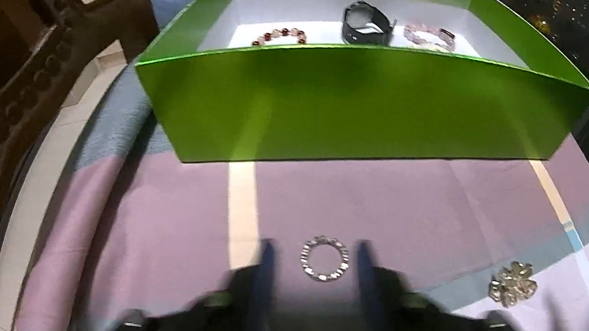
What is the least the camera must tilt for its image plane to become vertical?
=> 52 degrees
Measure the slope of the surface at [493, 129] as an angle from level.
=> 89 degrees
